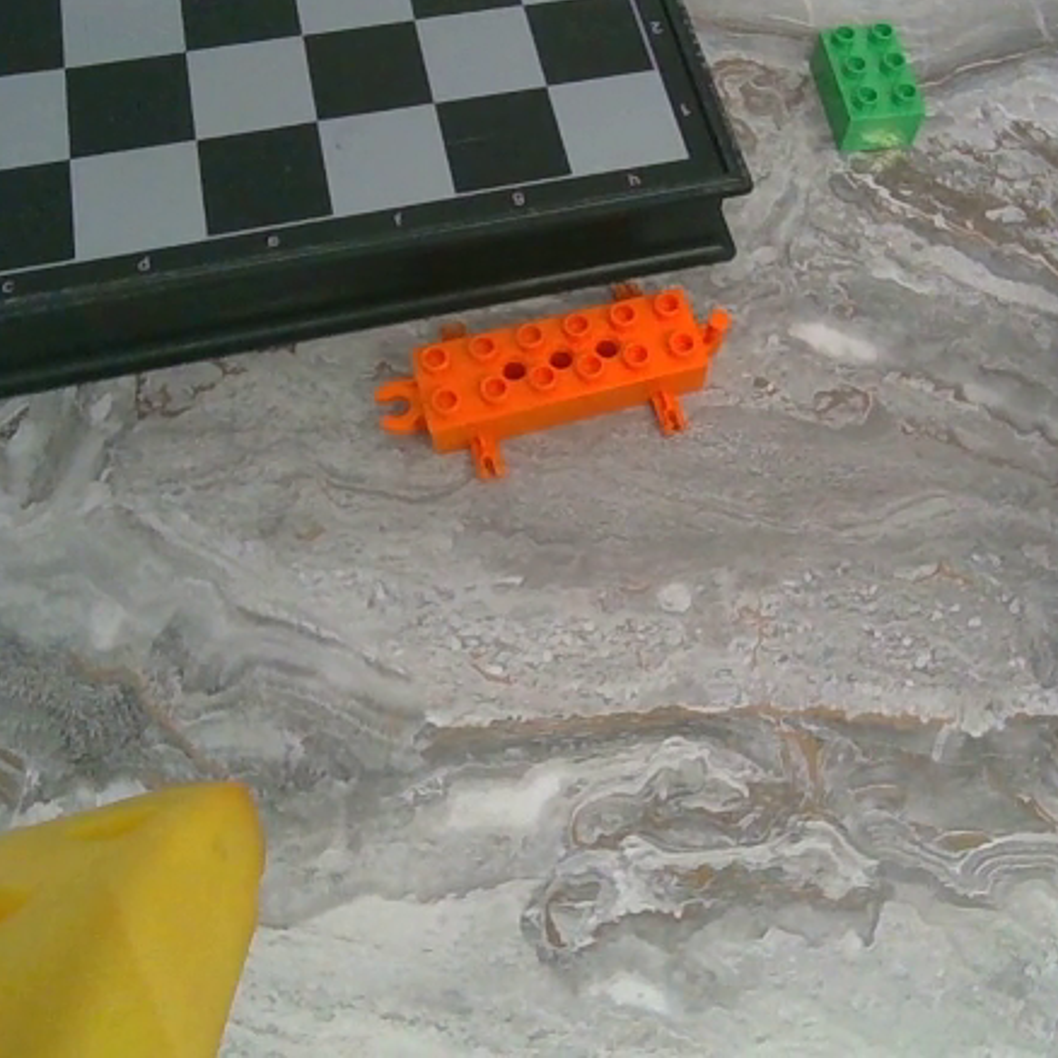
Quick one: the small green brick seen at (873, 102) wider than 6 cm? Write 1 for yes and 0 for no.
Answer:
0
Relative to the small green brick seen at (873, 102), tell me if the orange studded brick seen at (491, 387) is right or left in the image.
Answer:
Left.
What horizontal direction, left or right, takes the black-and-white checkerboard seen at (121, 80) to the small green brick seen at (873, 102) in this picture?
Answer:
Right.
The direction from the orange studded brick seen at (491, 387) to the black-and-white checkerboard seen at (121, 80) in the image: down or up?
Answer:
Up.
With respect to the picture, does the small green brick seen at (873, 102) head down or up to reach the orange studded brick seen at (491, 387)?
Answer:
Down.
